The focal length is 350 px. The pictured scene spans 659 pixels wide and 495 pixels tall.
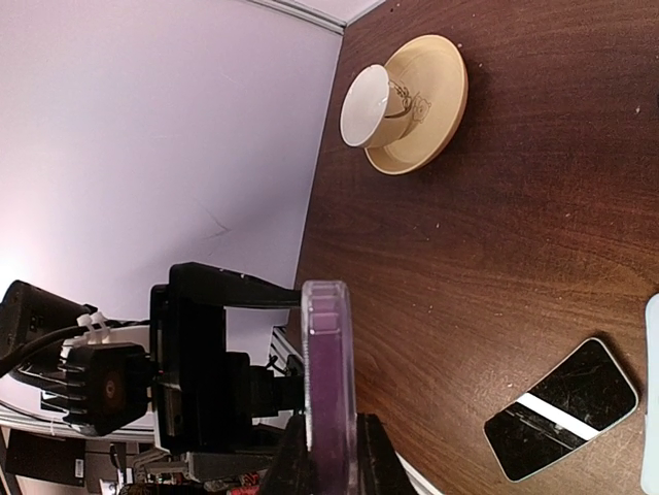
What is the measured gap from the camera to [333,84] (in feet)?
2.272

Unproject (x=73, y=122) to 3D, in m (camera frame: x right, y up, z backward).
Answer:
(-0.508, 0.239, -0.520)

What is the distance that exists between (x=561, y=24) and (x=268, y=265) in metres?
0.677

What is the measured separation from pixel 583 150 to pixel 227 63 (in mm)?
664

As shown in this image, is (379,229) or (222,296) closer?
(222,296)

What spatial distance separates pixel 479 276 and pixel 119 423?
324 millimetres

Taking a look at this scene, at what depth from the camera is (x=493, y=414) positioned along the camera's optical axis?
285mm

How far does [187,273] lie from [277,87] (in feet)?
2.083

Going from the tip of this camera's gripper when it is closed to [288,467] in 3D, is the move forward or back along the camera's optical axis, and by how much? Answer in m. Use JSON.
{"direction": "back", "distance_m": 0.027}

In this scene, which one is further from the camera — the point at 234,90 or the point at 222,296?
the point at 234,90

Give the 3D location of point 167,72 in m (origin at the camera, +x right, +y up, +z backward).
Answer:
(-0.337, 0.347, -0.591)

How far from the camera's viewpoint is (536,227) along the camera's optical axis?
11.01 inches

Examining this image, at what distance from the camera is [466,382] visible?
32.1cm

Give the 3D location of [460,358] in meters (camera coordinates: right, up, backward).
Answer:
(0.131, -0.118, -0.335)

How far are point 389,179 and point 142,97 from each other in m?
0.507

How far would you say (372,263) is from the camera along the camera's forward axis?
0.496 meters

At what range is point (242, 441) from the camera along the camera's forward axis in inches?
7.18

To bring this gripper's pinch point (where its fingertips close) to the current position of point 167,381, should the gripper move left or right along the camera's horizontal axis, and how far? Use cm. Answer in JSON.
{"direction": "left", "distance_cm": 9.3}

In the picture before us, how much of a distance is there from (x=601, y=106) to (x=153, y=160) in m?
0.703

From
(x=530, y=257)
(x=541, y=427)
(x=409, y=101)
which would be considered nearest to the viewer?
(x=541, y=427)

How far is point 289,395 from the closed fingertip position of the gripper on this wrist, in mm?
517

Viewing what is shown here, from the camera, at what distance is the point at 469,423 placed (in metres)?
0.307

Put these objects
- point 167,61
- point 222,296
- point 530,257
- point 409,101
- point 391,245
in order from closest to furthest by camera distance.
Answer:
point 222,296, point 530,257, point 409,101, point 391,245, point 167,61

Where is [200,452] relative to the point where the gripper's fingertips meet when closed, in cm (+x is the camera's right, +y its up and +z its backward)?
(-7.3, -5.6, -6.2)

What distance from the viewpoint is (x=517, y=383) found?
271 mm

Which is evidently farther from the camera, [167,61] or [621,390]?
[167,61]

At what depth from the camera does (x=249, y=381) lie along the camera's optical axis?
214mm
